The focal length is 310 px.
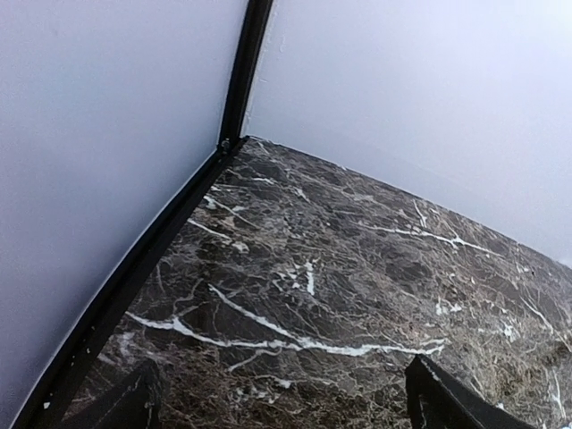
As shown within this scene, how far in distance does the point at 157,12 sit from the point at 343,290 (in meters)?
0.289

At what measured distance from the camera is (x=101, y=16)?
0.135 meters

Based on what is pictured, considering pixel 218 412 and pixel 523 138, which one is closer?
pixel 218 412

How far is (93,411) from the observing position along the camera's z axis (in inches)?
2.24

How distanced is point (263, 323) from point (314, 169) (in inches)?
10.66

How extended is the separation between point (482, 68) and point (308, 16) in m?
0.278

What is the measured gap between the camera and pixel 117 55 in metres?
0.168

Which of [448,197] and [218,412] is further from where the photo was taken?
[448,197]

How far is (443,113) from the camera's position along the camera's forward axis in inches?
16.54

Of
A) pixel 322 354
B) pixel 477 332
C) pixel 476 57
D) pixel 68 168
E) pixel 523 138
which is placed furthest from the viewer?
pixel 523 138

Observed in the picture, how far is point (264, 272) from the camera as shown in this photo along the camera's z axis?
0.896 feet

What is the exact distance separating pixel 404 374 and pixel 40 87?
0.320 meters

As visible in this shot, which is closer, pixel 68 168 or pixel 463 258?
pixel 68 168

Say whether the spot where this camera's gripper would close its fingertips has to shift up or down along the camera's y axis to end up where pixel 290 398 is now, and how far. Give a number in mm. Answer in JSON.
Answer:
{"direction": "down", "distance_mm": 73}

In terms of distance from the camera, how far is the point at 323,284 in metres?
0.280

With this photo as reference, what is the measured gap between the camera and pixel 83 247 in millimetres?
202

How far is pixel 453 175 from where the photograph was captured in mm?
472

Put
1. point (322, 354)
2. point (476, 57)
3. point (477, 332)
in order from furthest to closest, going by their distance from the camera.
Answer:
point (476, 57) > point (477, 332) > point (322, 354)

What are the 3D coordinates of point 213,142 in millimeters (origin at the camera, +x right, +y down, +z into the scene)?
(-103, -115, 469)

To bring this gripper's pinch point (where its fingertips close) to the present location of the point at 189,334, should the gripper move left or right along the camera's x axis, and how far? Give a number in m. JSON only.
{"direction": "left", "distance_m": 0.068}

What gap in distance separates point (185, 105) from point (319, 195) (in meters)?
0.200

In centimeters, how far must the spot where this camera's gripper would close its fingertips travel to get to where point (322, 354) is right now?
14.4

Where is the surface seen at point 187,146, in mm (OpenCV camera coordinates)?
(-113, -86, 362)

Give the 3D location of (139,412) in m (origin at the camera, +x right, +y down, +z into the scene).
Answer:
(-0.043, 0.061, 0.074)

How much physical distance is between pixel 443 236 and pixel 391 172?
0.147 m

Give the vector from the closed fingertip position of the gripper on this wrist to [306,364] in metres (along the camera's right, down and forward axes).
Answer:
(0.018, 0.058, 0.120)

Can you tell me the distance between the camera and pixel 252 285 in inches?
10.14
